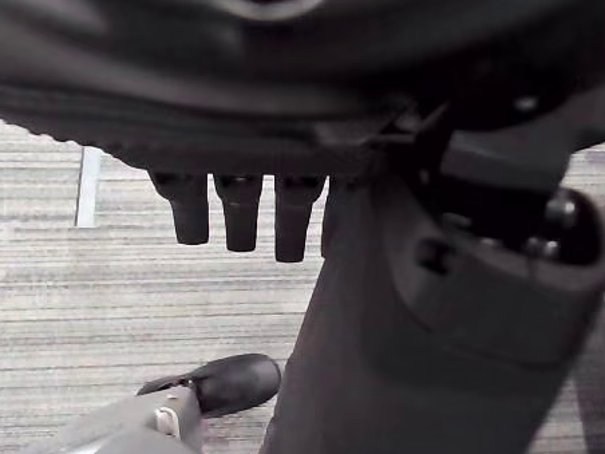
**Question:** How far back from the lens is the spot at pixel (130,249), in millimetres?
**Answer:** 519 mm

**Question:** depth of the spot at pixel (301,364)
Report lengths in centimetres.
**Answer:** 10.2 cm

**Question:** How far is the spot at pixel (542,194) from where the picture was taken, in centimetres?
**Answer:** 5.8 cm

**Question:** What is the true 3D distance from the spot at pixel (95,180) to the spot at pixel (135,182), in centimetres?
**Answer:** 5.4 cm

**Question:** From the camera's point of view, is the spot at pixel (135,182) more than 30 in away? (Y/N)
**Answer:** N

